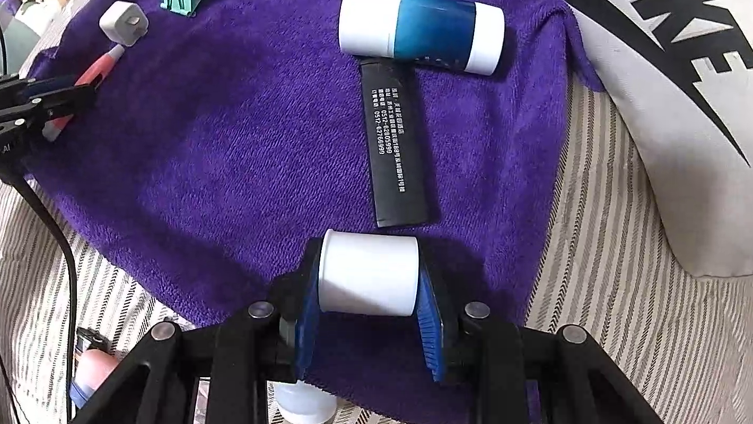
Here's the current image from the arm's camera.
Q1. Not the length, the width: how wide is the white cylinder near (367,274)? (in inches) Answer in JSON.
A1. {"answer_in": 1.2}

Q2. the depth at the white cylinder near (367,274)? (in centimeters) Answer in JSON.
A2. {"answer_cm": 9.9}

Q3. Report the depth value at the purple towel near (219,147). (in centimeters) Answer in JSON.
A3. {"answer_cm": 14.8}

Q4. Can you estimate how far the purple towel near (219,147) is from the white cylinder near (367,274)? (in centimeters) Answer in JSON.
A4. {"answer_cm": 9.8}

